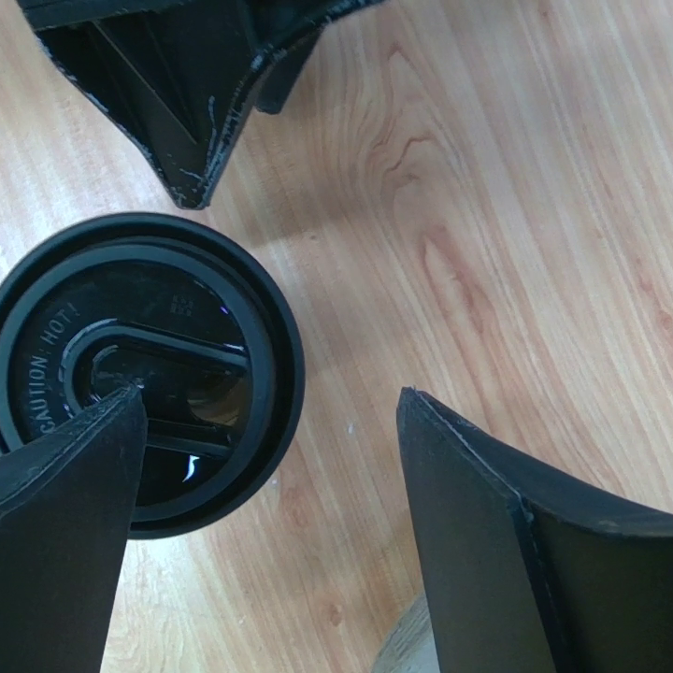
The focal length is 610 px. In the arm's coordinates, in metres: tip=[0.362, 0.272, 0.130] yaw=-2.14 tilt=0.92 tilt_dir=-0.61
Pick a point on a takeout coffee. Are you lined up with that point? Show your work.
Takeout coffee: at (137, 322)
Going straight down, the gripper lands at: (269, 403)
Offset right in the picture ≈ -0.032 m
Offset up in the picture ≈ 0.021 m
Picture right, in the arm's axes = (cos(yaw), sin(yaw)) = (cos(-2.14), sin(-2.14)) = (-0.539, -0.842)
Picture up, in the arm's axes = (-sin(yaw), cos(yaw)) = (0.842, -0.539)
Move = offset right * picture right + offset up * picture up = -0.032 * (-0.539, -0.842) + 0.021 * (0.842, -0.539) = (0.035, 0.016) m
New position = tip + move = (0.362, 0.272) + (0.035, 0.016) = (0.397, 0.288) m
Length of the move = sqrt(0.035^2 + 0.016^2) = 0.038 m
Lined up (within 0.02 m)? 0.038 >= 0.02, so no
